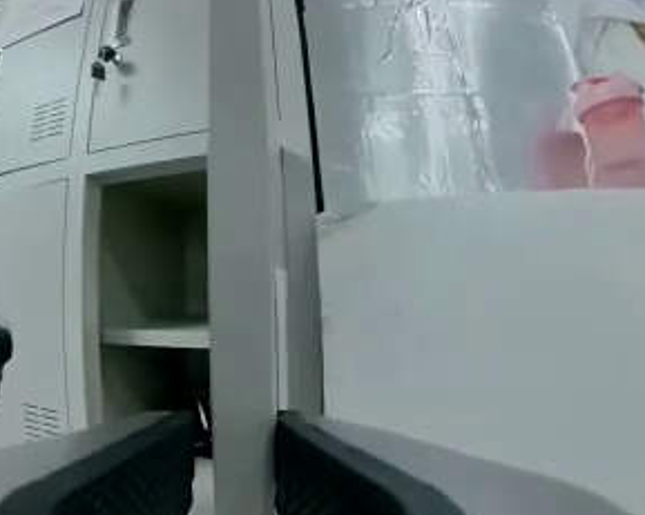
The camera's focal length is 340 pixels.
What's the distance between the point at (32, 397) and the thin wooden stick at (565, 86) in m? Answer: no thin wooden stick visible
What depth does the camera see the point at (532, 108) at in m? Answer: 0.439
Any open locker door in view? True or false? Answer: true
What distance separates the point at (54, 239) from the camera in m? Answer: 0.348
